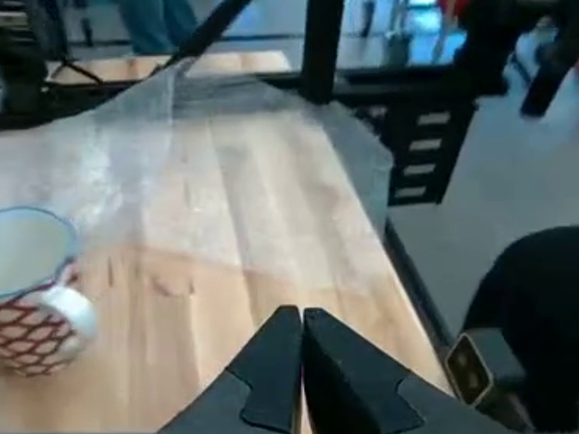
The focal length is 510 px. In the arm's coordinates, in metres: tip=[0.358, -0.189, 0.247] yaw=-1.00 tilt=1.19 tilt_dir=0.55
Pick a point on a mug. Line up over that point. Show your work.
Mug: at (7, 264)
Going straight down, the gripper lands: below the picture
Error right in the picture ≈ -0.181 m
Error up in the picture ≈ 0.183 m
Picture right, in the arm's axes = (cos(yaw), sin(yaw)) = (cos(-1.00), sin(-1.00)) = (0.540, -0.841)
Picture up, in the arm's axes = (-sin(yaw), cos(yaw)) = (0.841, 0.540)
Move = error right × picture right + error up × picture up = -0.181 × (0.540, -0.841) + 0.183 × (0.841, 0.540) = (0.056, 0.251) m
Goal = tip + move = (0.358, -0.189) + (0.056, 0.251) = (0.414, 0.062) m
Length of the move = √(0.056² + 0.251²) = 0.257 m
Already lined up (within 0.02 m)? 0.257 ≥ 0.02, so no
